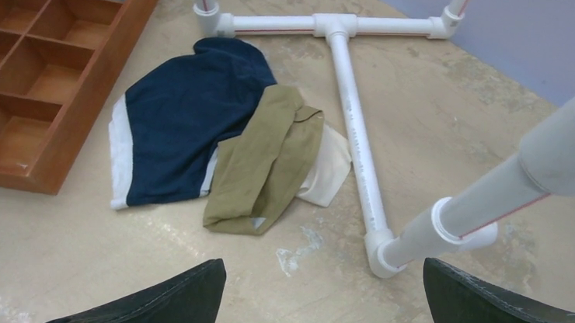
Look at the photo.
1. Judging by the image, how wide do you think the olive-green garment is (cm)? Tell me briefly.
I'd put it at 10.8cm.
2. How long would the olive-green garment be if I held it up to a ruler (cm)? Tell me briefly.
Approximately 19.3cm.
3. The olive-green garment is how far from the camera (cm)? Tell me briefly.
38.8cm or so.
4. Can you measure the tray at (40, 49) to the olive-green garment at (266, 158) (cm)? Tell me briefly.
Straight line: 31.9cm.
